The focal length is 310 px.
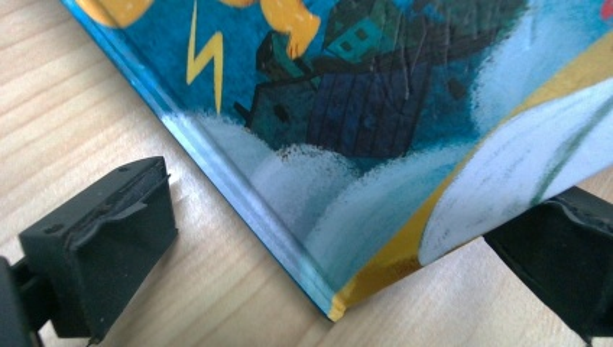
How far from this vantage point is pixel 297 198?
0.268ft

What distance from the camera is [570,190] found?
6.7cm

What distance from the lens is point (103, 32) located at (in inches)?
3.49

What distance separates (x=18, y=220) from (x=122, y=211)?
0.05m

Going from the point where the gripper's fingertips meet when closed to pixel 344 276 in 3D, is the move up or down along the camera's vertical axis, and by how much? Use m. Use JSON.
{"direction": "down", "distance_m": 0.026}

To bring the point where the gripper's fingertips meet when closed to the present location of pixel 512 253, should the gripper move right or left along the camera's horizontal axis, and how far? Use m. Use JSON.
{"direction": "right", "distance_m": 0.041}

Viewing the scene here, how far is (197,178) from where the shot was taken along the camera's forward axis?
0.330 feet

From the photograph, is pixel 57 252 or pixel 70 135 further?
pixel 70 135

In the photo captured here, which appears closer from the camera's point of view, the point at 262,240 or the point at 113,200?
the point at 113,200

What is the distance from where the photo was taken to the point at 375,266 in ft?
0.26

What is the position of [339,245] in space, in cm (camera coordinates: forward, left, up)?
(8.1, -0.8, -1.8)

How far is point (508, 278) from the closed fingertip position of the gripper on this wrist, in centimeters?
7.3

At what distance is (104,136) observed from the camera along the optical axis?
99 mm

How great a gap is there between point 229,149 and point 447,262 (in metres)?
0.08

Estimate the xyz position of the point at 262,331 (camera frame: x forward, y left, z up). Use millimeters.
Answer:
(92, 13, -46)

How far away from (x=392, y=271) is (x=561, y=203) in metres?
0.04

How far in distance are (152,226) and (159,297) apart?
3.0 cm

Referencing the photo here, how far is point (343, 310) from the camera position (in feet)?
0.30

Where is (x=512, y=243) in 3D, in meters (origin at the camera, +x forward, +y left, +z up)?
(0.076, -0.050, -0.017)

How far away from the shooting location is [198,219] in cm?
9.7

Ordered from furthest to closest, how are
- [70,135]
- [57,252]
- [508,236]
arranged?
[70,135] → [508,236] → [57,252]

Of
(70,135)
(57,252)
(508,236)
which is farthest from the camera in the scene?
(70,135)

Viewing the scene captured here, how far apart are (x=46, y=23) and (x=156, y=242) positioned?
91mm

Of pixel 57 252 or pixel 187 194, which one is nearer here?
pixel 57 252

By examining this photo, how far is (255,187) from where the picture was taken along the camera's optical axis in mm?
86

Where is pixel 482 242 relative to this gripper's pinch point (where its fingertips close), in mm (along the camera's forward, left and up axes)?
(3, -55, -23)

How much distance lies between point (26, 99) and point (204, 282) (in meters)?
0.08
